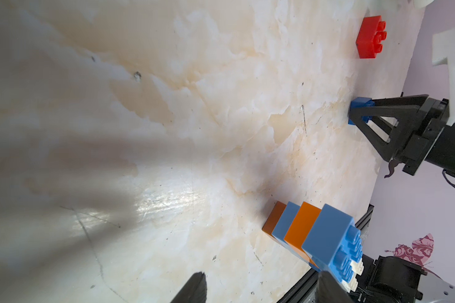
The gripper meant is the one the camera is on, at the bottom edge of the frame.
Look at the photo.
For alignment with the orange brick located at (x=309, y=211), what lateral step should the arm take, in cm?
3.9 centimetres right

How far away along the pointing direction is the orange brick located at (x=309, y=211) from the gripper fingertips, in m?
0.067 metres

